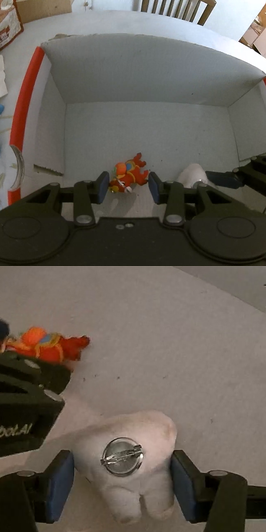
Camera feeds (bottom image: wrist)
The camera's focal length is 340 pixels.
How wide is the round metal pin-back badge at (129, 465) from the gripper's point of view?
1.4 centimeters.
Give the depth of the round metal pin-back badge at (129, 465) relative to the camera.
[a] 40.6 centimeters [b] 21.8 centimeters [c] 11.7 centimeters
[c]
